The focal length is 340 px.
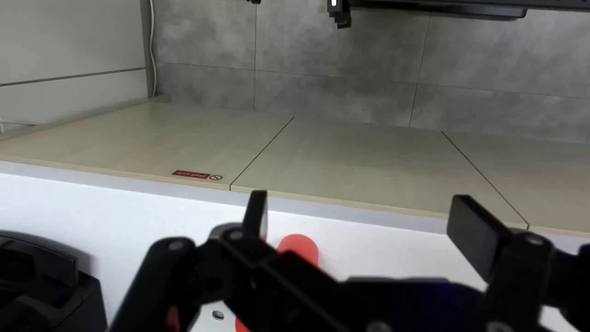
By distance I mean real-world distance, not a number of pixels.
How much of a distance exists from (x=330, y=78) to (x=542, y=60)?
712 millimetres

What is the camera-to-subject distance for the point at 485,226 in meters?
0.130

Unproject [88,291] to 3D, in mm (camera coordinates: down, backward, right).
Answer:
(208, -570, -351)

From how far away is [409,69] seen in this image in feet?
3.973

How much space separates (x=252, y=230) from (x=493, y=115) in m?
1.327

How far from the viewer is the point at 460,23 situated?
3.736 feet

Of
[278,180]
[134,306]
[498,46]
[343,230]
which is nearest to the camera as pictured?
[134,306]

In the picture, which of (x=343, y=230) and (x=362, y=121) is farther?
(x=362, y=121)

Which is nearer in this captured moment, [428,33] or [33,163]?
[33,163]

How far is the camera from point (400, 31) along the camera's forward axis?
3.859 ft

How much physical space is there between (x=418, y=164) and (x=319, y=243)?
0.397 metres

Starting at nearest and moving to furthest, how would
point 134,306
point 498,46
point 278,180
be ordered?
point 134,306 → point 278,180 → point 498,46

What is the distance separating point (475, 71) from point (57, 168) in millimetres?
1245

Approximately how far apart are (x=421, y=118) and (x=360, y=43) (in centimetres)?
35.8

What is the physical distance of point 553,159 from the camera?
912mm

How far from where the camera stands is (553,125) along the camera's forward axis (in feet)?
3.922

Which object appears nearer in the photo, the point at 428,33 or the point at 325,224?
the point at 325,224

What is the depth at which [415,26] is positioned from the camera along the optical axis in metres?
1.163

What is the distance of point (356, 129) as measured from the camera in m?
1.067

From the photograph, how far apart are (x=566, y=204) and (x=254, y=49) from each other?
106.8 centimetres

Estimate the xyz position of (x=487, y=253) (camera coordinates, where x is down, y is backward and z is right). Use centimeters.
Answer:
(3.3, -12.9, 7.3)

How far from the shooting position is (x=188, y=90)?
1.386 meters

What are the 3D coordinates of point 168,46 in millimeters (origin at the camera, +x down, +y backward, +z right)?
(-480, -1337, -509)
